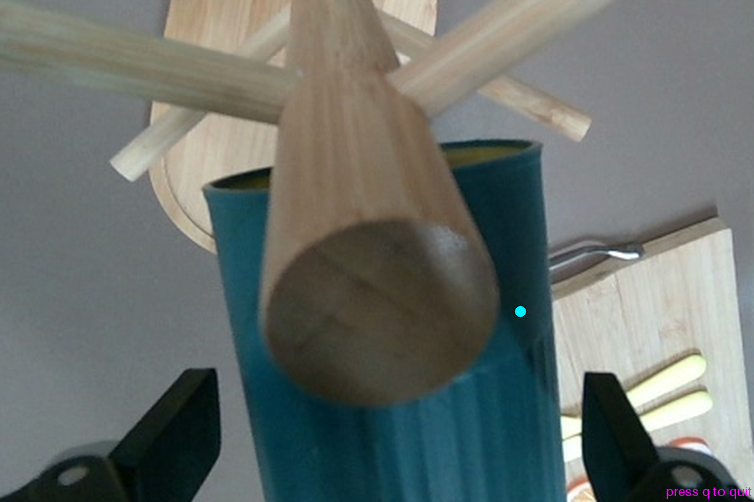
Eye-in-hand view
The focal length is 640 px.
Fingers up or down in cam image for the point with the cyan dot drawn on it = Up
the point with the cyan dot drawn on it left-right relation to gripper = Right
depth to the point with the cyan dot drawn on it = 0.107 metres
